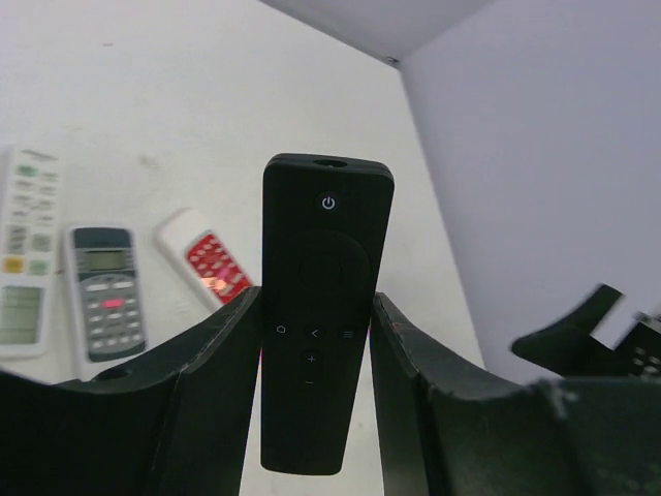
> Which is further into the scene, the spot at [306, 343] or the spot at [432, 88]? Reply in plain English.
It's the spot at [432, 88].
> Locate a remote control and estimate the distance from the camera (cm).
[26, 253], 27 cm
> does the camera sit more than 40 cm from the slim black remote
Yes or no?
No.
